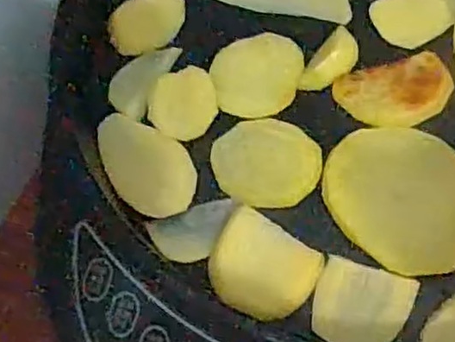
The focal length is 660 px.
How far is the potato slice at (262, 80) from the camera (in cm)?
32.3
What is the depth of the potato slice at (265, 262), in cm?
27.4
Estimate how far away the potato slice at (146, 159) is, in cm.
30.1
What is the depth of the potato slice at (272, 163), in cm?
30.0
